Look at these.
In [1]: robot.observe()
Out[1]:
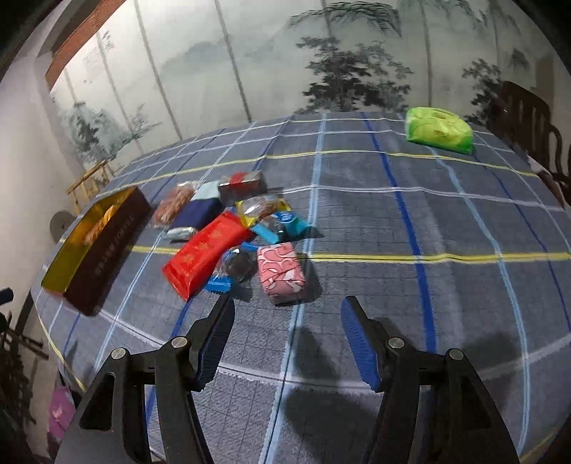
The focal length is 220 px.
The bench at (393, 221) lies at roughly 21.0 cm from the camera.
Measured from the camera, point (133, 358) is 6.3 cm away.
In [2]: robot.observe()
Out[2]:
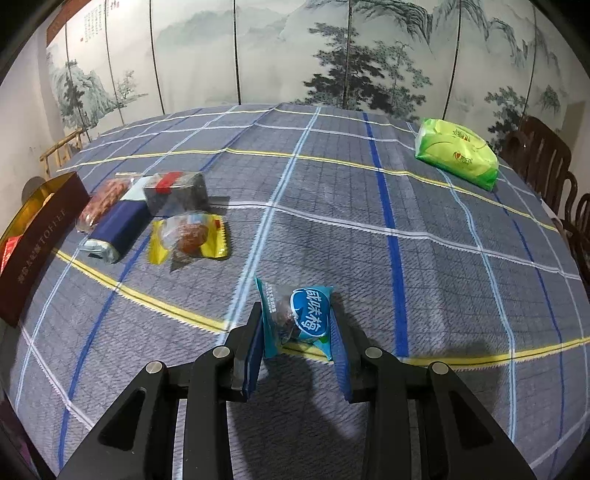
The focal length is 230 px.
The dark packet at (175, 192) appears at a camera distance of 16.7 cm.
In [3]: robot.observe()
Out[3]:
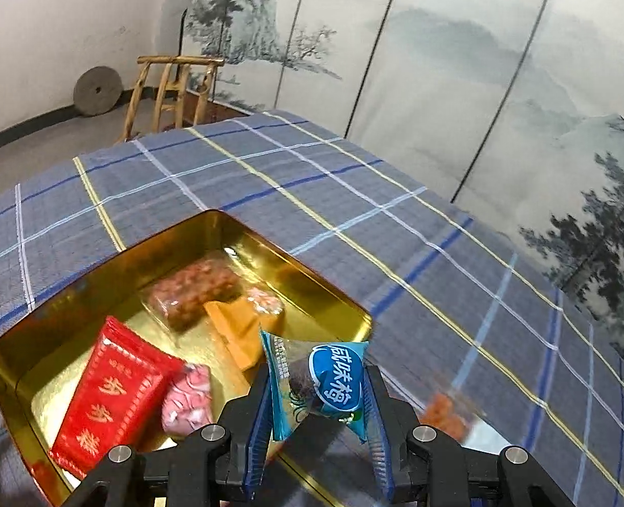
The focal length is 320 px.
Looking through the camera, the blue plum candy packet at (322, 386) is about 10.2 cm away.
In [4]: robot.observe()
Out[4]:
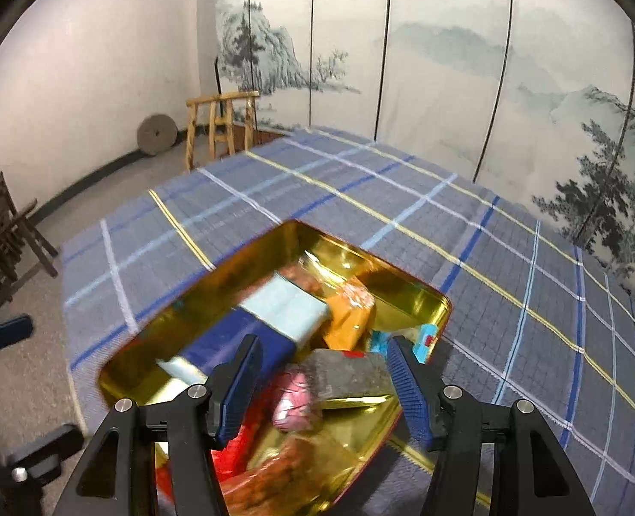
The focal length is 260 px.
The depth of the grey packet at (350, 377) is 15.3 cm.
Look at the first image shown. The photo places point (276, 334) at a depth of 15.6 cm.
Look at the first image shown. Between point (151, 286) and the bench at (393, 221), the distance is 27.5 cm.
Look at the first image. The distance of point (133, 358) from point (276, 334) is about 11.0 cm.
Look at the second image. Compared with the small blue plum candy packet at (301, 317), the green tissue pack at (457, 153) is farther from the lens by 12.6 cm.
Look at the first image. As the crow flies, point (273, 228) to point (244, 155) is 25.7 cm.
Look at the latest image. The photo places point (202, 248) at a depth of 30.1 cm.
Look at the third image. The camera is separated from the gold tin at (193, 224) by 25.9 cm.
